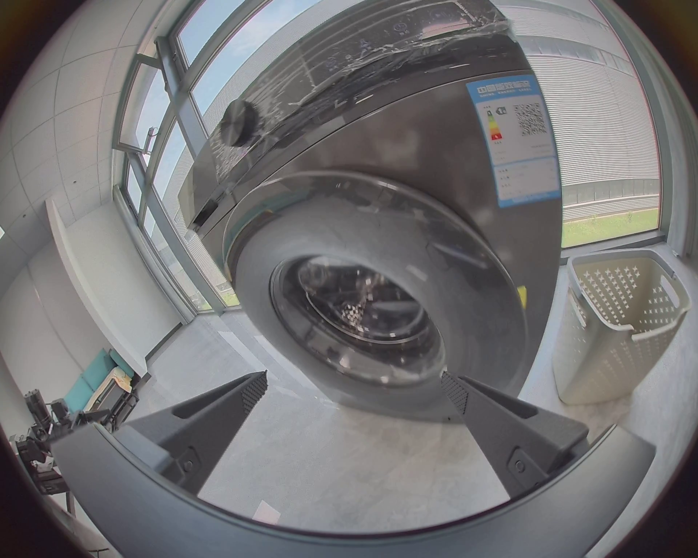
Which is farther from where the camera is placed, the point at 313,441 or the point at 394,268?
the point at 313,441

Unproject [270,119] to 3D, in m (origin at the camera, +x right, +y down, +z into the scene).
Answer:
(-0.085, -0.171, 0.155)

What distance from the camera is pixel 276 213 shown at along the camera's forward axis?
0.775ft

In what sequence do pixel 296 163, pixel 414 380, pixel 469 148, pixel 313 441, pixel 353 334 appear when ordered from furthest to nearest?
pixel 313 441, pixel 353 334, pixel 414 380, pixel 296 163, pixel 469 148

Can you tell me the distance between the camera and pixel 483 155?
0.118 meters

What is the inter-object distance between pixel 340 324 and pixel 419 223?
0.347 meters

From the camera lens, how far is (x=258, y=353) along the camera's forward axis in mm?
1208

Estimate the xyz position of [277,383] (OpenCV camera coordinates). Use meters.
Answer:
(-0.382, 0.559, 0.891)

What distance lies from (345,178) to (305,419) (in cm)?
84.4

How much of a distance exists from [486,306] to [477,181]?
0.485 feet

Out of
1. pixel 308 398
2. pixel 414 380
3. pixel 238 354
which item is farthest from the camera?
pixel 238 354

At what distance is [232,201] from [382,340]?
16.30 inches

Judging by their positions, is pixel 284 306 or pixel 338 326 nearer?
pixel 284 306

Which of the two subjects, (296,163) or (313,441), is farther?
(313,441)

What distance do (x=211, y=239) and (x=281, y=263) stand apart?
0.604 feet

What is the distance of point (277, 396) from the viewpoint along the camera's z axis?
80.9 centimetres

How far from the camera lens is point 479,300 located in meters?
0.200

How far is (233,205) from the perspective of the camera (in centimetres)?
25.1

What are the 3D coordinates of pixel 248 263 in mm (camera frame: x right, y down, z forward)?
(-190, -27, 328)

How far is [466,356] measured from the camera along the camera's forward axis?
253mm

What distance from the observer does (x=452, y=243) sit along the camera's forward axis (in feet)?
0.580

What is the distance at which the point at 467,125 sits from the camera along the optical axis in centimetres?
11.0

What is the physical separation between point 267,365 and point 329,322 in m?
0.868
